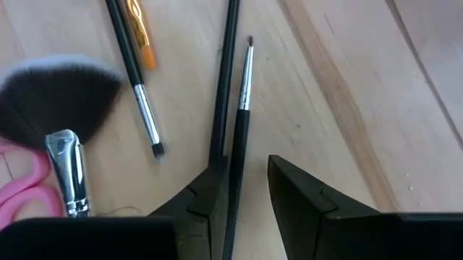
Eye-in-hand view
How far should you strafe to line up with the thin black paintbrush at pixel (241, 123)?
5 millimetres left.
